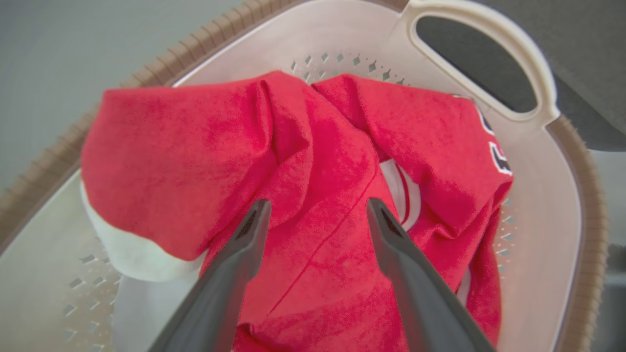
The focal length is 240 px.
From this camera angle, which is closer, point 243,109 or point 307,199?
point 243,109

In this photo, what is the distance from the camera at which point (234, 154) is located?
0.336 feet

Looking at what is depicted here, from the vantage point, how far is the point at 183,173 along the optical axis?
0.098 metres

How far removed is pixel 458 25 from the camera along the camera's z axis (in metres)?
0.140

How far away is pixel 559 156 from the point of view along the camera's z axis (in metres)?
0.142

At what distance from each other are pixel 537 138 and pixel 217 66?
201 millimetres

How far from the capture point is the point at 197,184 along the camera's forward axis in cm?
10.2

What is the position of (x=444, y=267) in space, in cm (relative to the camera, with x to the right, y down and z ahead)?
(7.9, 4.9, 14.1)

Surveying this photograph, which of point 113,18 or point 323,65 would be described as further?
point 113,18

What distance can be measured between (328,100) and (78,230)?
155 millimetres

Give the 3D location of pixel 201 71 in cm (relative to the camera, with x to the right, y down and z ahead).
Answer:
(-5.9, -6.2, 12.5)

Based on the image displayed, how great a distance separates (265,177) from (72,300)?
125mm

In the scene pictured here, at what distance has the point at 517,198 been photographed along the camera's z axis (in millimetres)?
166

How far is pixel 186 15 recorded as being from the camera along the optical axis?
11.36 inches

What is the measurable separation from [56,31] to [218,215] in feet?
1.172

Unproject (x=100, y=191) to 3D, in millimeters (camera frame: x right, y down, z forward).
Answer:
(-82, 2, 89)

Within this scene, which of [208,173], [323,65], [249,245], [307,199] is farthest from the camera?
[323,65]

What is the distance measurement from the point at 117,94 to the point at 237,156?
48 mm

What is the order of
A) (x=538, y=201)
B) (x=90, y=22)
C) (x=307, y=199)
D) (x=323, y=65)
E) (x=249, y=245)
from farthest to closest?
(x=90, y=22) > (x=323, y=65) > (x=538, y=201) > (x=307, y=199) > (x=249, y=245)

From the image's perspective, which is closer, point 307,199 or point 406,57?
point 307,199

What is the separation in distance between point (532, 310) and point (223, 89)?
19.5cm

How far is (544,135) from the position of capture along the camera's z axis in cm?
14.4

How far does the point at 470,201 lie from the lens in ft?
0.441
